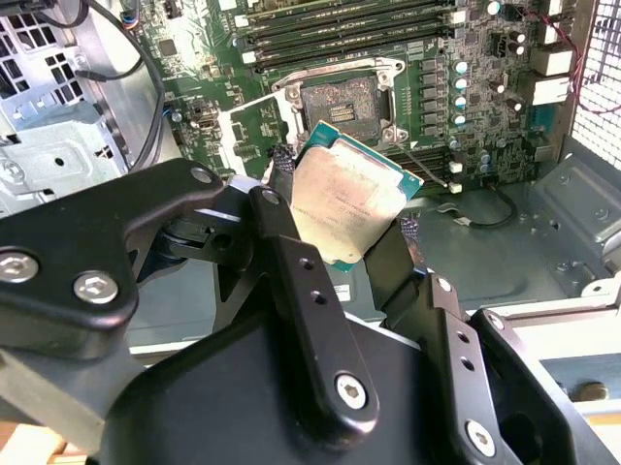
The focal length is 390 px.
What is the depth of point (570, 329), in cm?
23.2
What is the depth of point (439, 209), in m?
0.34
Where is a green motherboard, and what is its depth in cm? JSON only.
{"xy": [419, 77], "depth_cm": 29.4}
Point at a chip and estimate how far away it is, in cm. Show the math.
Pixel: (345, 104)
Edge pixels: (305, 113), (378, 108)
Span in the image = sqrt((378 - 305)**2 + (113 - 108)**2) = 73 px
Real span ~ 5.8 cm
Depth = focal length * real span / span in the image = 390 * 5.8 / 73 = 31.0 cm
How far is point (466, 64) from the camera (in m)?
0.28
